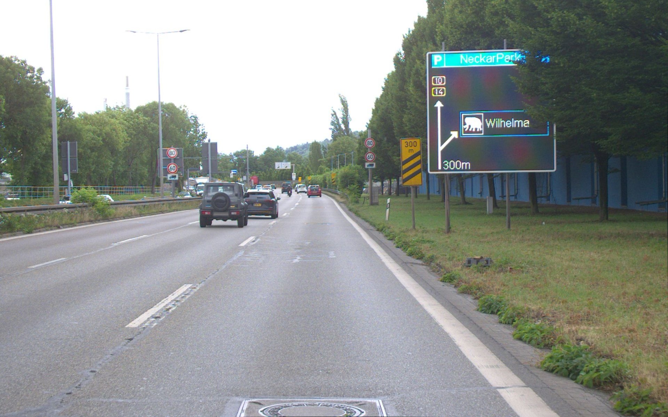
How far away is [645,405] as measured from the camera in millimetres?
8145

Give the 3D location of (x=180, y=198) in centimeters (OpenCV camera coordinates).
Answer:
(-975, -37, 7692)

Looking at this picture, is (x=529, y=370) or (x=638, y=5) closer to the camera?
(x=529, y=370)

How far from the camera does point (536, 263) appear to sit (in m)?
20.7

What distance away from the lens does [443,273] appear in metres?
21.6

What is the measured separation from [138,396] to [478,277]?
426 inches

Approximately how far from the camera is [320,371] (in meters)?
9.73

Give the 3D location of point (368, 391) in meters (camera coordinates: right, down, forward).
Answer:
(0.28, 1.39, 8.91)

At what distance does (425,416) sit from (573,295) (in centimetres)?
708

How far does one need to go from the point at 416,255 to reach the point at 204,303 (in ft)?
39.0

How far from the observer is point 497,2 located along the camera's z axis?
39.8 meters

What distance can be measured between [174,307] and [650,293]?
6.01 m

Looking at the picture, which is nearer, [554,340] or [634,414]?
[634,414]

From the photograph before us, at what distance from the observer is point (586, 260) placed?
2140cm

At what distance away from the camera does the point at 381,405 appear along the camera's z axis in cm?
851

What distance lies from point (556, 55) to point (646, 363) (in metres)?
19.4

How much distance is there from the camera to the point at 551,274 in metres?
18.7

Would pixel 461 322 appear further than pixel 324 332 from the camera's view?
Yes

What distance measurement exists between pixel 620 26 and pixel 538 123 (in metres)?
3.25

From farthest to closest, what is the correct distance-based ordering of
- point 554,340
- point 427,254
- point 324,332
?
point 427,254
point 324,332
point 554,340

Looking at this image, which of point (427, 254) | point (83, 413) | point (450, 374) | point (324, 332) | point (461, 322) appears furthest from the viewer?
point (427, 254)

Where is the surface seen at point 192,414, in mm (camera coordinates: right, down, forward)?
(-942, 1415, 8094)

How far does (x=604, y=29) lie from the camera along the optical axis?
26681 mm
